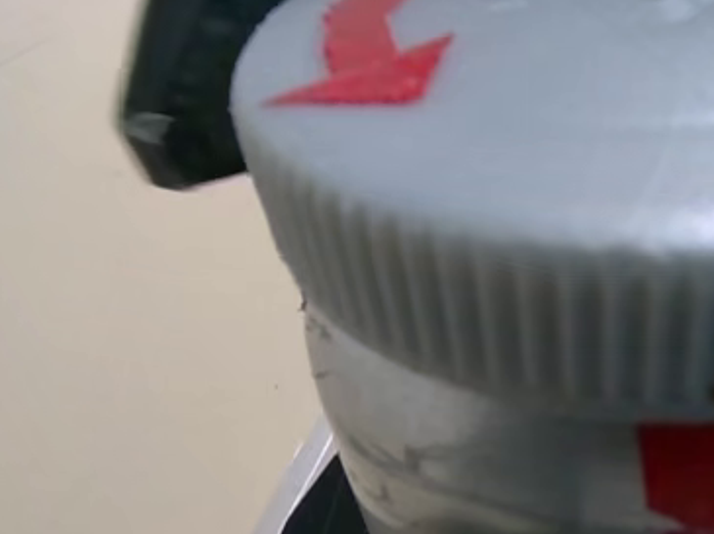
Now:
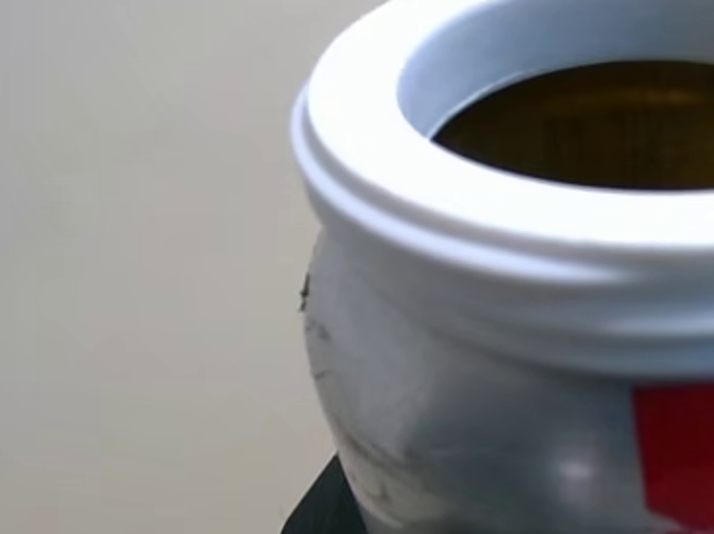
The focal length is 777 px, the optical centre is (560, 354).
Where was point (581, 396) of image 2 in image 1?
moved
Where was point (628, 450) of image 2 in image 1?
moved
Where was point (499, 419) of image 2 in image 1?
moved
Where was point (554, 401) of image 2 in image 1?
moved
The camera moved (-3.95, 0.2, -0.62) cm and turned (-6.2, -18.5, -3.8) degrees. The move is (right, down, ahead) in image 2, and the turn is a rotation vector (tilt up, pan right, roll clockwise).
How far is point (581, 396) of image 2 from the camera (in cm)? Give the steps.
In image 1: it moved, so can't triangulate
Depth by eye: about 5.7 cm
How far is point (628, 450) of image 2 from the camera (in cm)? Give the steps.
In image 1: it moved, so can't triangulate
Depth by eye: about 5.6 cm
